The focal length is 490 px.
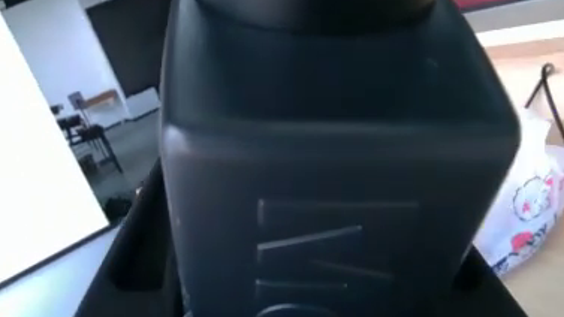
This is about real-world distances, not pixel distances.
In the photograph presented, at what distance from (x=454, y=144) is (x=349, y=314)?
3.0 cm

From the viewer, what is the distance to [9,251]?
11.301ft

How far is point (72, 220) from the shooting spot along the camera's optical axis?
3686mm

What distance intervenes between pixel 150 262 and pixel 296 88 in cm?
4.5

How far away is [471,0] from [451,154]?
2463mm

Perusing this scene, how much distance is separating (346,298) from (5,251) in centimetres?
398.1

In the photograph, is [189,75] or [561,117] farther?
[561,117]

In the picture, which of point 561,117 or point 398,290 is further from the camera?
point 561,117

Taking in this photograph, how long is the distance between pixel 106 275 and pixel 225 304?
0.94 inches

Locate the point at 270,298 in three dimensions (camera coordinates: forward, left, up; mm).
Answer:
(64, 2, -18)

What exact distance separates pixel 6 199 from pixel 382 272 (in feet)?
12.793

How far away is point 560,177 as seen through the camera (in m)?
0.517

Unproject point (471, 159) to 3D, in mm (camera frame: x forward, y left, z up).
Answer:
(50, -19, 0)

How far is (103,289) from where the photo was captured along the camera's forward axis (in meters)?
0.075

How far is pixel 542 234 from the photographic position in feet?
1.559

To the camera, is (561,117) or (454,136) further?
(561,117)

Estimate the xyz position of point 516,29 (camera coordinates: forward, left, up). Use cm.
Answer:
(62.5, -28.3, 15.7)

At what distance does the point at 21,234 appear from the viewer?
348.1cm

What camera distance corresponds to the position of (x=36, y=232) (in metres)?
3.537

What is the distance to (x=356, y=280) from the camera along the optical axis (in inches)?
2.46

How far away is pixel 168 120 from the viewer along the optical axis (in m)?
0.049
